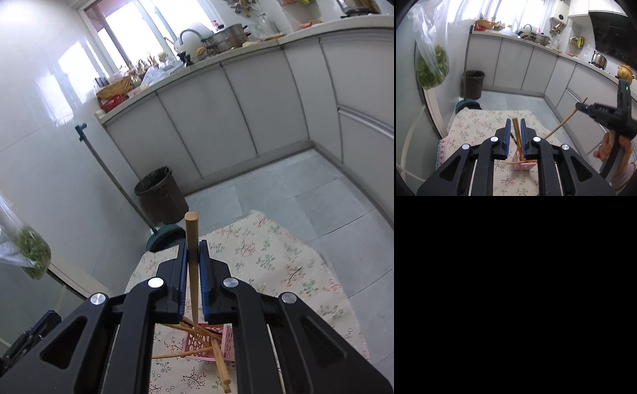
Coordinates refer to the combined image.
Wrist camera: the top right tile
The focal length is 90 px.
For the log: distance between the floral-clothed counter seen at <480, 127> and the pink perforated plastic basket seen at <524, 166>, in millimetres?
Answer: Roughly 292 mm in a straight line.
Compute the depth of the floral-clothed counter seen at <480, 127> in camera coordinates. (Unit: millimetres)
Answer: Around 440 mm.
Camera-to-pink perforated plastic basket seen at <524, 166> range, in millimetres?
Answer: Roughly 264 mm from the viewpoint.
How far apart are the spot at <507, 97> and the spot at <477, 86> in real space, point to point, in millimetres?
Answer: That's roughly 471 mm.
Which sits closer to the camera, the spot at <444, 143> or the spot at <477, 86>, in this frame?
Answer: I'd say the spot at <444, 143>.
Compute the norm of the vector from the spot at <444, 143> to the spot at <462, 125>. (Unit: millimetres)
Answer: The distance is about 142 mm.
